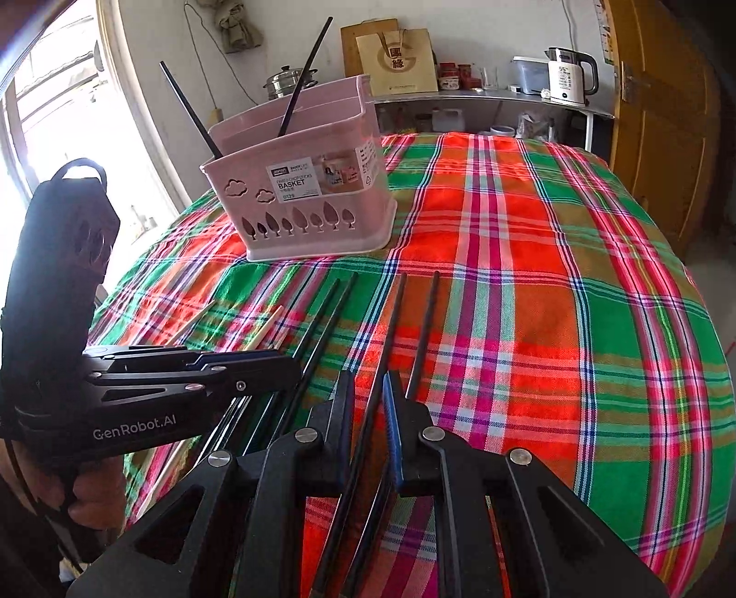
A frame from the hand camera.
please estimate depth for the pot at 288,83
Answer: Roughly 98.2 cm.
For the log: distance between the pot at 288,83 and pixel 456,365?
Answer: Roughly 143.7 cm.
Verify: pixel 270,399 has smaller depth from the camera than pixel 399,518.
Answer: No.
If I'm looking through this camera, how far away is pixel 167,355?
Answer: Roughly 13.0 cm.
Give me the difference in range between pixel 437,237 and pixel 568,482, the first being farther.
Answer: Roughly 13.3 cm.
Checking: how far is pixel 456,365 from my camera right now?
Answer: Roughly 14.4 cm.
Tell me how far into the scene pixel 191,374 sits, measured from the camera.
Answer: Roughly 10.3 cm.
